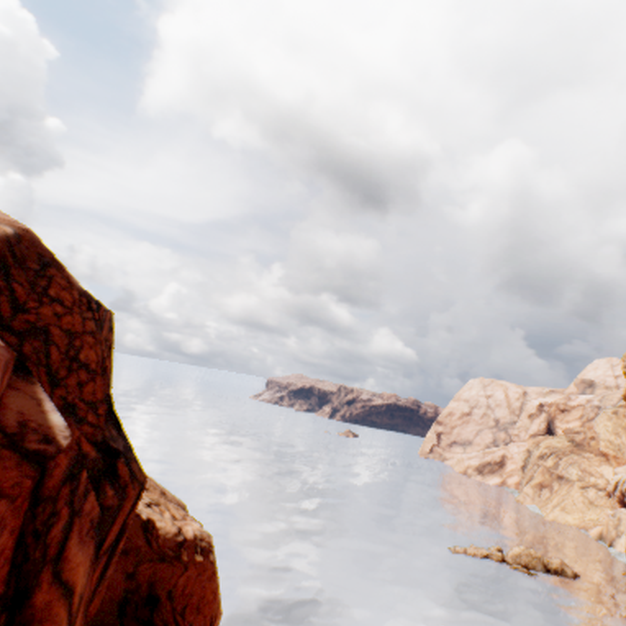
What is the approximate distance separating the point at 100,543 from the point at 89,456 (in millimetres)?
1578

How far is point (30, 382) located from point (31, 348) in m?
0.97

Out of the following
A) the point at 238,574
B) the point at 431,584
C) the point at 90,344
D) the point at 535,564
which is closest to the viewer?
the point at 90,344

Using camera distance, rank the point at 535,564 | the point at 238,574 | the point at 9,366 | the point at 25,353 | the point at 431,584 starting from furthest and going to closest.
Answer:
the point at 535,564, the point at 431,584, the point at 238,574, the point at 25,353, the point at 9,366

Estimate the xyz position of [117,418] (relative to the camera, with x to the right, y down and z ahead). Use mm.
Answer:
(-3650, 2023, 10152)

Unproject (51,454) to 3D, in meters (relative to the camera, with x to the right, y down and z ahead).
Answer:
(-3.24, 1.79, 6.77)

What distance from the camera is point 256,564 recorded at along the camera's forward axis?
185 ft

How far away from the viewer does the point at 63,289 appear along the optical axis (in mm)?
10229

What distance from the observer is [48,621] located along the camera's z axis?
262 inches

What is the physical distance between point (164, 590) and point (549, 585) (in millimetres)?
64468

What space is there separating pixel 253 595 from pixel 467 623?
69.0 feet

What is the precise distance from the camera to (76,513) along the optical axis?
7.52m

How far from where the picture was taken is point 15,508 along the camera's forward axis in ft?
19.5

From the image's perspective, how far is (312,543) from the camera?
65.5 meters

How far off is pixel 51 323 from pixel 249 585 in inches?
1944

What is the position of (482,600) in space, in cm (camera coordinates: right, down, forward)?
(1876, 3165, 5553)

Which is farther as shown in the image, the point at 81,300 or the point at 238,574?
the point at 238,574

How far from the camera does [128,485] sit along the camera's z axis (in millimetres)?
9628

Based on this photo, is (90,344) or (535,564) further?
(535,564)

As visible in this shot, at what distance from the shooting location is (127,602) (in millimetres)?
13718

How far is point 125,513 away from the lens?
9891 millimetres

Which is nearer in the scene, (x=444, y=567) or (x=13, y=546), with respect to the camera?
(x=13, y=546)

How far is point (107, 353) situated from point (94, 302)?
300 cm
